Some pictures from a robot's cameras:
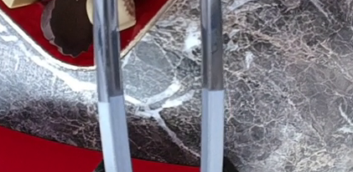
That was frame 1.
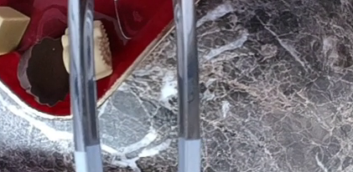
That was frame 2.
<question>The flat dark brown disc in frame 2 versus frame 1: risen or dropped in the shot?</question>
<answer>Dropped.</answer>
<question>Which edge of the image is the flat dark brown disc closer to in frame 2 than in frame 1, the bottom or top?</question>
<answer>Bottom.</answer>
